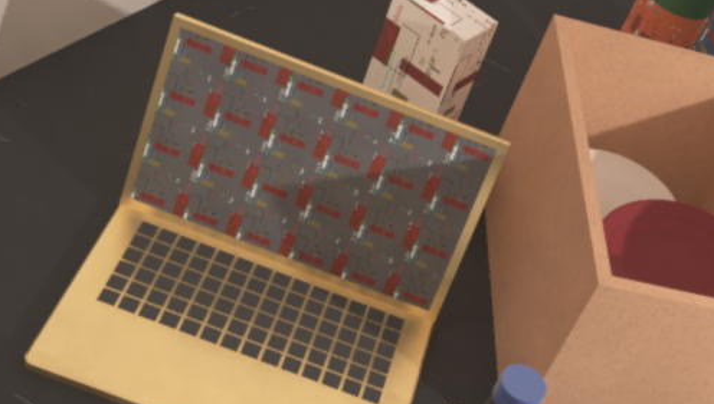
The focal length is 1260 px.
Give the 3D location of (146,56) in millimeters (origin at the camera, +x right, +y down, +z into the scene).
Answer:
(-230, -158, 1399)

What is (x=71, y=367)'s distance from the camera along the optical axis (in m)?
1.055

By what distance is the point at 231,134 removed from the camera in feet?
3.820

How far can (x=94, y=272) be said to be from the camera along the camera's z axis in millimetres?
1137

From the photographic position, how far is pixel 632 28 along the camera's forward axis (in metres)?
1.523

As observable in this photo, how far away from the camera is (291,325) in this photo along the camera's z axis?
1.153 metres

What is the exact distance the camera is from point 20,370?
105.5 centimetres

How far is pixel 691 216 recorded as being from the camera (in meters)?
1.247

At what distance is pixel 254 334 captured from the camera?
3.717 ft

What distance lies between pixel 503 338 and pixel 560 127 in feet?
0.689

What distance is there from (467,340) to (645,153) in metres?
0.322

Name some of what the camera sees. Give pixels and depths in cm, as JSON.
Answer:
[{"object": "laptop", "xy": [274, 258], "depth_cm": 120.6}, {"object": "box", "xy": [431, 48], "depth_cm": 132.0}]

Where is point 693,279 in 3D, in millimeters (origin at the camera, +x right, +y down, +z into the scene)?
(324, 75, 1199)
